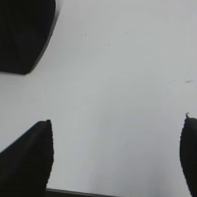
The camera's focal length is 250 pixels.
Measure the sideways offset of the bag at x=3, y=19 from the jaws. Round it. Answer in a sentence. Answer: Measured sideways from the fingers, the position of the bag at x=3, y=19 is 5 in to the left.
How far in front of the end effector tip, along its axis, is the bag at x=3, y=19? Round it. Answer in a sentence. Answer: Depth-wise, along the approach, the bag at x=3, y=19 lies in front of the fingers by 8 in.
